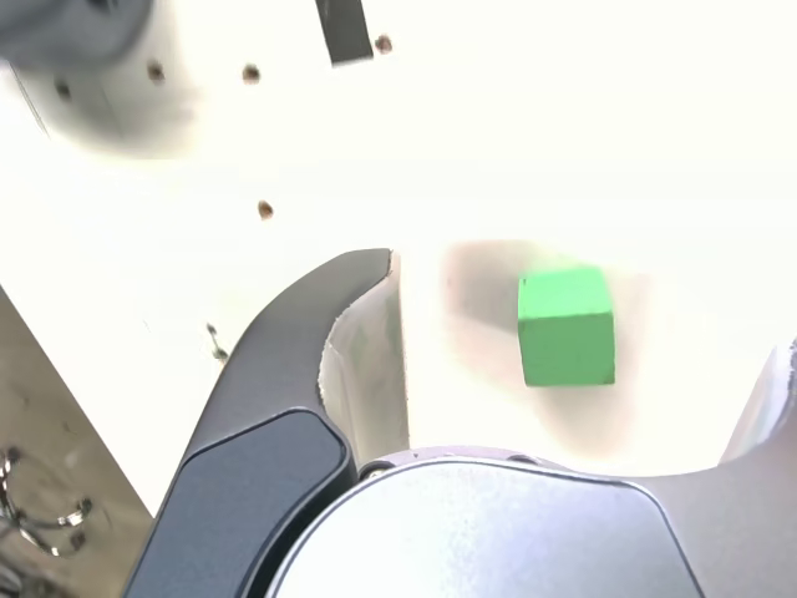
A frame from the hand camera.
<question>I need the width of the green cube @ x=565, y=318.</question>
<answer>Just about 3.8 centimeters.</answer>
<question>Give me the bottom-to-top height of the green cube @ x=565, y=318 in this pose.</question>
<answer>Its top is 4.4 centimeters up.</answer>
